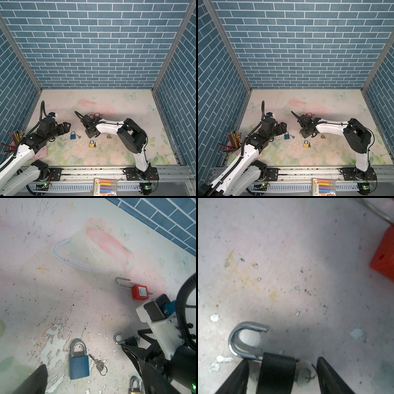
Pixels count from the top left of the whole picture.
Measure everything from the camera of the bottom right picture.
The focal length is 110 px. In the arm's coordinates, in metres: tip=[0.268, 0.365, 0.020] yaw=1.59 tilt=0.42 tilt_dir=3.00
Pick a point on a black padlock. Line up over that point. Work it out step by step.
Black padlock: at (276, 373)
Spot straight below the gripper: (280, 363)
Gap right in the picture ≈ -0.003 m
Gap up in the picture ≈ -0.004 m
Picture right, in the arm's axes = (cos(yaw), sin(yaw)) = (cos(1.59), sin(1.59)) = (-0.019, 1.000)
Picture up, in the arm's axes = (-sin(yaw), cos(yaw)) = (-1.000, -0.019)
Move = gap right * picture right + gap up * picture up = -0.003 * (-0.019, 1.000) + (-0.004) * (-1.000, -0.019) = (0.004, -0.003) m
Target = tip + move = (0.268, 0.365) + (0.004, -0.003) = (0.272, 0.362) m
Length of the move = sqrt(0.004^2 + (-0.003)^2) = 0.005 m
Lined up already (within 0.02 m)? 0.005 < 0.02, so yes
